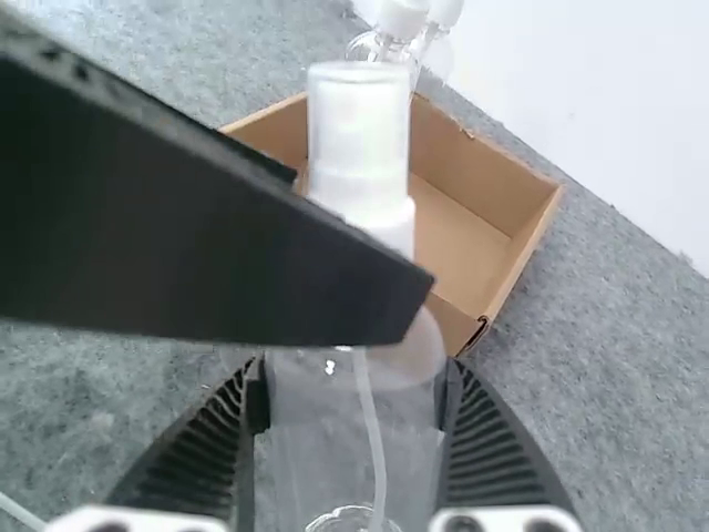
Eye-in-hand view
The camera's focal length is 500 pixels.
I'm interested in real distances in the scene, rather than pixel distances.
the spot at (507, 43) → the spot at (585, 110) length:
8.9 cm
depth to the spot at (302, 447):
12.6 cm
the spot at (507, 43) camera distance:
44.1 cm
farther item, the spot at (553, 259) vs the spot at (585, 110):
the spot at (585, 110)
